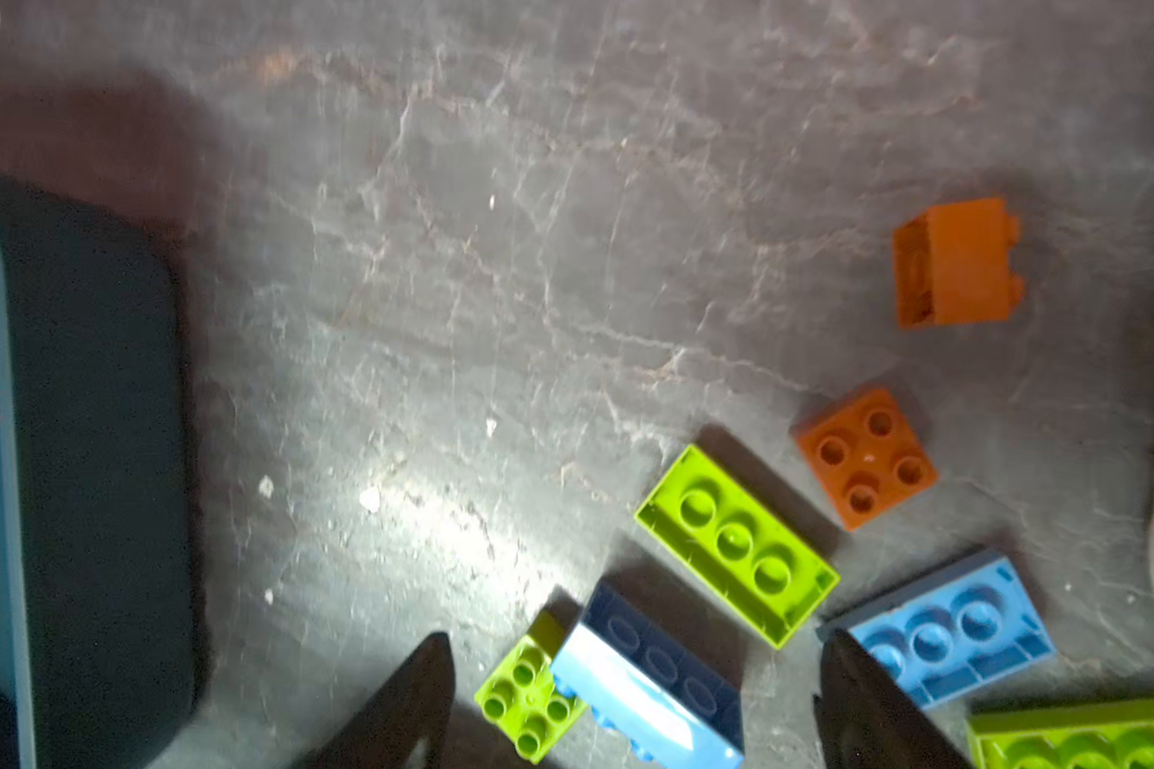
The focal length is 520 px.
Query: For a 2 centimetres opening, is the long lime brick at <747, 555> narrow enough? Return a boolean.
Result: False
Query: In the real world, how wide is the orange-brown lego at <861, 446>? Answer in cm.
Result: Around 3.1 centimetres across.
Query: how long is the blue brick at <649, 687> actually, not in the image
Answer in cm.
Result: About 6.4 centimetres.
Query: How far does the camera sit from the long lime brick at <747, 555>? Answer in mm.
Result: Estimated at 177 millimetres.
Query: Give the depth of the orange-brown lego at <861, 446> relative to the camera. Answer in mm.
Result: 162 millimetres from the camera.
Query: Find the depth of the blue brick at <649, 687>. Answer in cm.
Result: 16.3 centimetres, roughly.
